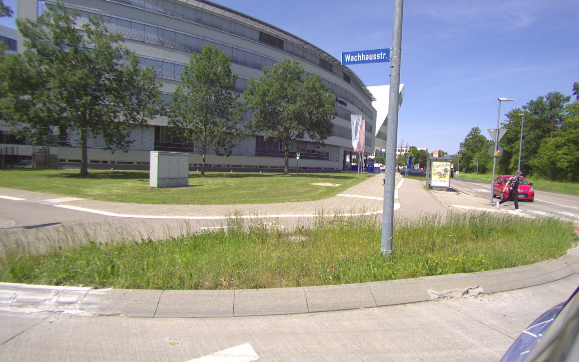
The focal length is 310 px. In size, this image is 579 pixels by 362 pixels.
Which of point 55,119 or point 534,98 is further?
point 534,98

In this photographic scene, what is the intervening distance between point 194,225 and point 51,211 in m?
4.37

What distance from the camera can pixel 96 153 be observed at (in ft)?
101

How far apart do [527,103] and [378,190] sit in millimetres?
65894

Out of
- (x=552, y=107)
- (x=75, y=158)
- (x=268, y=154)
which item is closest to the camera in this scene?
(x=75, y=158)

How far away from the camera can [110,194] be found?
38.3ft

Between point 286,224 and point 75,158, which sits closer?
point 286,224

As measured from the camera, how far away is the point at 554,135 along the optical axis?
61860 mm

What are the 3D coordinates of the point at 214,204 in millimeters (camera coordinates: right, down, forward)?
(-2502, 753, 10341)

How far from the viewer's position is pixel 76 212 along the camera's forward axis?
8316 mm

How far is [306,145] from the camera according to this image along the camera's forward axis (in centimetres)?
4761

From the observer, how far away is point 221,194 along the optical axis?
1251 cm

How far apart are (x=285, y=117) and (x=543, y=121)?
2418 inches

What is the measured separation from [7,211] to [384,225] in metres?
9.93

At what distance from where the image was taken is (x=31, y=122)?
18969 millimetres

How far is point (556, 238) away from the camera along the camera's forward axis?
585cm

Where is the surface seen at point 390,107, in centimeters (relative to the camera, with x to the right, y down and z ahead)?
(155, -109, 477)

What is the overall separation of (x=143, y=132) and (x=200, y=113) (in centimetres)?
1052

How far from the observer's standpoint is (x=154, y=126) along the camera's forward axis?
33.2 meters

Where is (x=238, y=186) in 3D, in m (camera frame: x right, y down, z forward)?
(-2.69, 0.26, 16.48)

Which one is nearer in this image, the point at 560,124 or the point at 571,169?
the point at 571,169

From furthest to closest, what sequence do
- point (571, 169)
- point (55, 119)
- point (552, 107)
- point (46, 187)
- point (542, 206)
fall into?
1. point (552, 107)
2. point (571, 169)
3. point (55, 119)
4. point (542, 206)
5. point (46, 187)

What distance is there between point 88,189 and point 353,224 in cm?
1197
